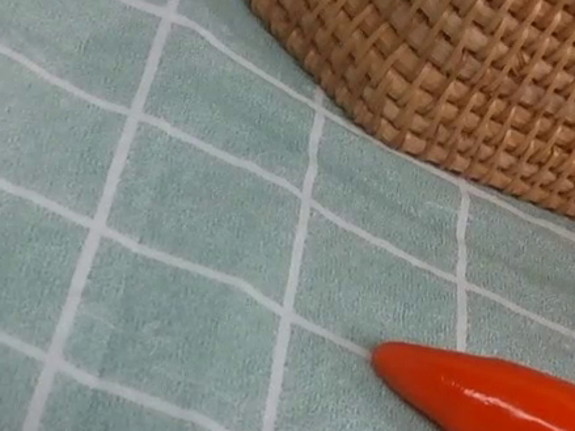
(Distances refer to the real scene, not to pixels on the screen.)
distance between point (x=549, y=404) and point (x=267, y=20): 14cm
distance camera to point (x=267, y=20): 34cm
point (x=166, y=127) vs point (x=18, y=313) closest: Point (x=18, y=313)
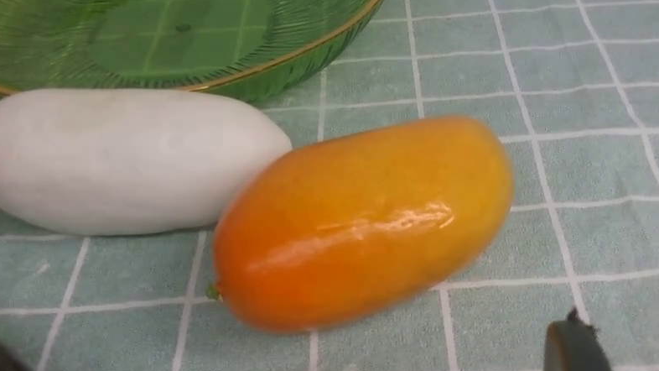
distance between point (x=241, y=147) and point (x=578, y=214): 14cm
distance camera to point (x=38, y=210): 30cm
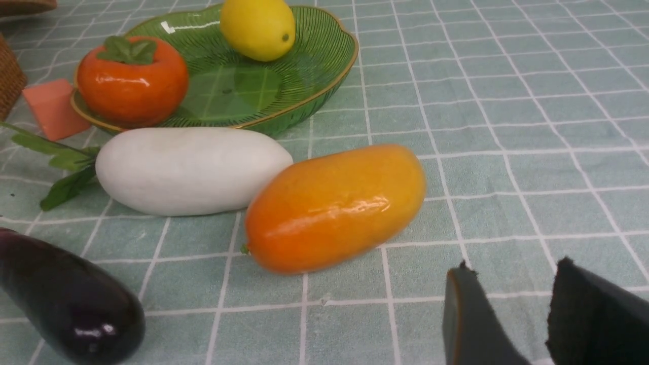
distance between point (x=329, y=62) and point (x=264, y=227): 24cm
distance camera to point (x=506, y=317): 25cm
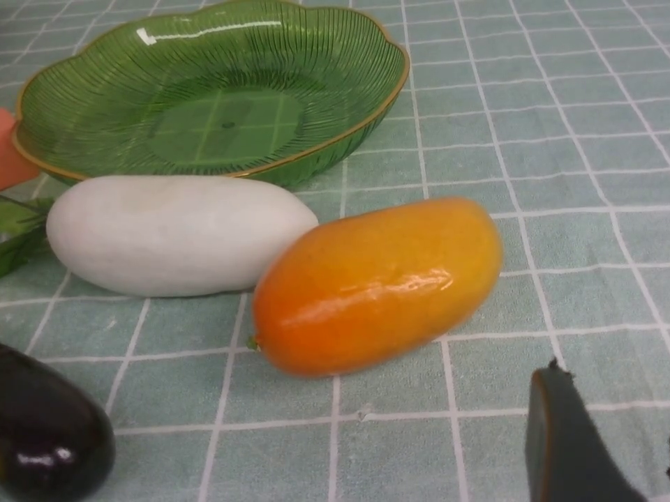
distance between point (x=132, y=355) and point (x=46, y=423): 8cm
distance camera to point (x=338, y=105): 44cm
